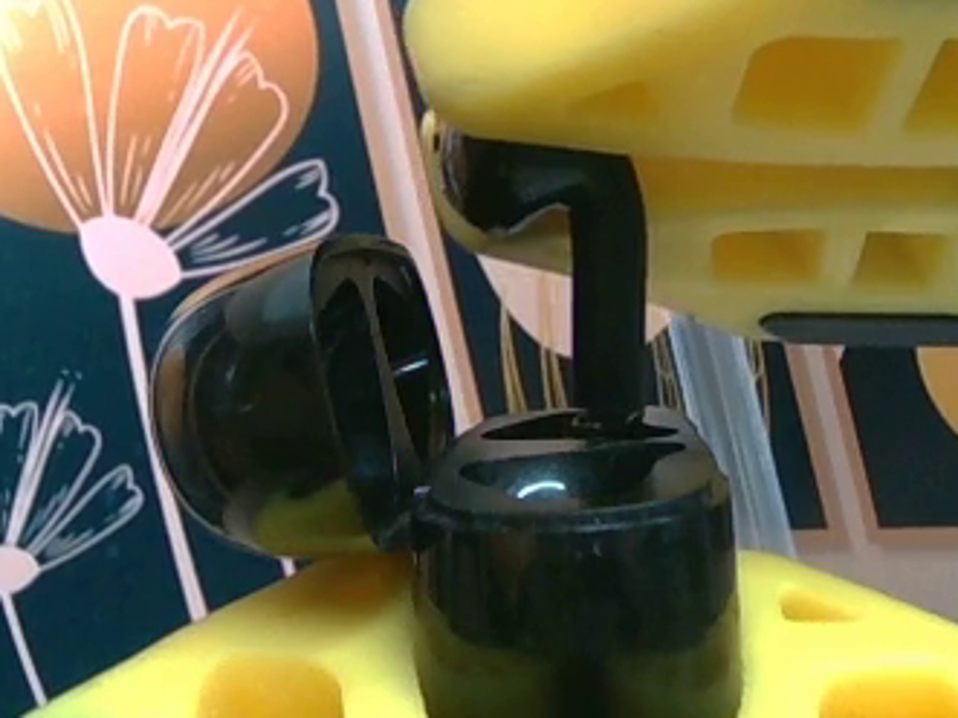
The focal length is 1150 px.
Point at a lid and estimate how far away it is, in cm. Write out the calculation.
Pixel: (299, 415)
Endpoints: (264, 263), (336, 550)
Span in pixels = √((336 − 264)² + (550 − 263)²) = 296 px
Real span ≈ 1.9 cm
Depth = focal length × real span ÷ span in pixels = 1150 × 1.9 ÷ 296 = 7.4 cm
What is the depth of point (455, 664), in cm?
6.7
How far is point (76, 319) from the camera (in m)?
0.570
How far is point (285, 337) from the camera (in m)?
0.069
